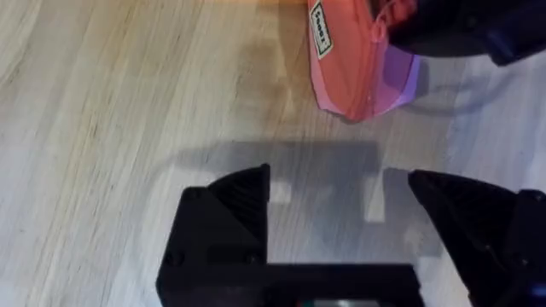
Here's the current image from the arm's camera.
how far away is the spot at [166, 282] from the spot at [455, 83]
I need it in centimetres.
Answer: 26.4 cm
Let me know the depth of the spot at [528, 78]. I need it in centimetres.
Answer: 25.9 cm
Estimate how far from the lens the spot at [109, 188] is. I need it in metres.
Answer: 0.259 m
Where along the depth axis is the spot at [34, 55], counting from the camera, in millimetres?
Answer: 270 mm
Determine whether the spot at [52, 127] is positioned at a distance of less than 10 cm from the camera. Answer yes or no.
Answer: no
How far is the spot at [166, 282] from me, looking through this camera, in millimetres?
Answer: 118 mm
